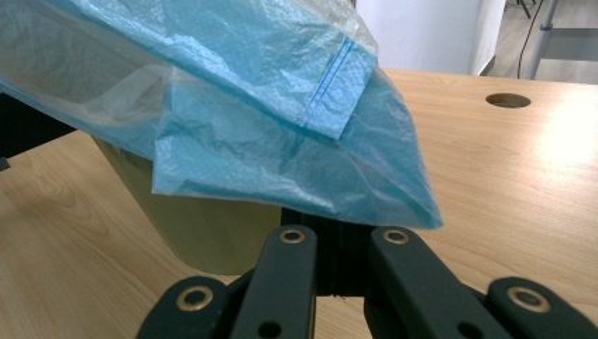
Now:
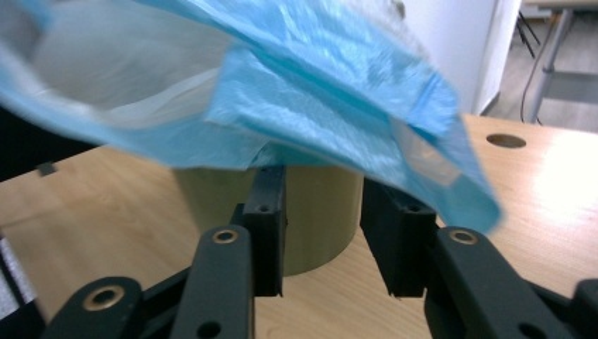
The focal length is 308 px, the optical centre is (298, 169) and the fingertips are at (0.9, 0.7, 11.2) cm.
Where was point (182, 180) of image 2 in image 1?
[117, 167]
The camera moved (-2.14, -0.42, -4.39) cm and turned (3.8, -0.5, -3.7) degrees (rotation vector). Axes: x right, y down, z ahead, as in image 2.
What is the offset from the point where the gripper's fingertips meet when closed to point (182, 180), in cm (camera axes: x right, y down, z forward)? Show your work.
Same point in image 1: (117, 167)
Lens distortion: small
With the camera's turn undone = (117, 167) rotated by (-3.8, 0.5, 3.7) degrees = (120, 176)
Shift in x = 120 − 182 = -62 px
Pixels from centre = 120 − 298 = -178 px
Depth = (focal length × move right − pixels from centre × move ahead) ÷ shift = (308 × (-2.14) − (-178) × (-4.39)) ÷ (-62) = (-659.12 − 781.42) ÷ (-62) = -1440.54 ÷ (-62) = 23.2 cm
Right of the camera = (x − centre x) × depth ÷ focal length = (182 − 298) × 23.2 ÷ 308 = -8.7 cm
Down from the camera = (y − centre y) × depth ÷ focal length = (180 − 169) × 23.2 ÷ 308 = 0.8 cm
Offset = (right, down, depth) − fingertips = (-8.7, 0.8, 23.2) − (0.9, 0.7, 11.2) = (-9.6, 0.1, 12.0) cm
Is that point where the fingertips would close? no
